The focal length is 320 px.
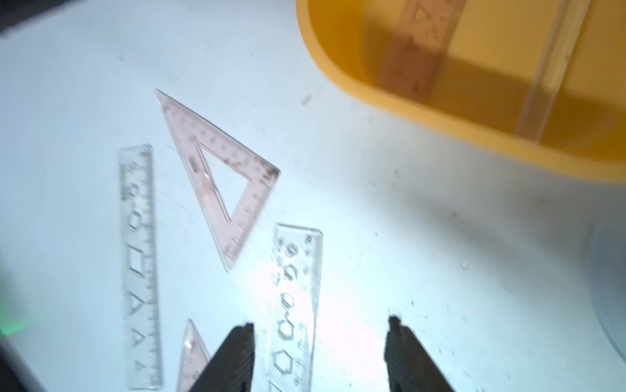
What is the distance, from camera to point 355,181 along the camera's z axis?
18.9 centimetres

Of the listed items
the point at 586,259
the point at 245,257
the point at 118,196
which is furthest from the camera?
the point at 118,196

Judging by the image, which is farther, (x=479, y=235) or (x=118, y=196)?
(x=118, y=196)

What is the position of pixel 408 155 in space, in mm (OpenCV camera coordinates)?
(54, -22, 179)

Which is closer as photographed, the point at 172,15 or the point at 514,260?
the point at 514,260

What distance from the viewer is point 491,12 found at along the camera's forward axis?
161 mm

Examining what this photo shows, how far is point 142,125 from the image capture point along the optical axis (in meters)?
0.241

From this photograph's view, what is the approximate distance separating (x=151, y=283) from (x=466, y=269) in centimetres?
20.9

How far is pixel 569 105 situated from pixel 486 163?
46mm

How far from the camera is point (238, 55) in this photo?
0.699 ft

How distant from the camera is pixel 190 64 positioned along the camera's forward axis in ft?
0.743

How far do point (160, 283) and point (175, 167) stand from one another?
0.077m

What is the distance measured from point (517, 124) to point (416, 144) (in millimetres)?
50

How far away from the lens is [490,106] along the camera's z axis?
16.4 cm

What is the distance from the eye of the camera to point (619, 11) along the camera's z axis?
14.4cm

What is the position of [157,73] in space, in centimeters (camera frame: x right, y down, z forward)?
(-11.8, -8.8, 23.6)

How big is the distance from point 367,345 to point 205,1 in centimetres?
23.8

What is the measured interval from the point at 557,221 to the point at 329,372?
0.143 meters

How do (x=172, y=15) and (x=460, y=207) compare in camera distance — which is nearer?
(x=460, y=207)

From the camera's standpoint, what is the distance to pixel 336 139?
192 millimetres

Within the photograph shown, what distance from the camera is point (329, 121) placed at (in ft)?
0.633

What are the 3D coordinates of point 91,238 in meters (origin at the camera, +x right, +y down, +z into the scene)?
(-0.175, 0.030, 0.259)

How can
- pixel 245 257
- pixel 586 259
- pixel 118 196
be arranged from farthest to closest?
pixel 118 196 > pixel 245 257 > pixel 586 259
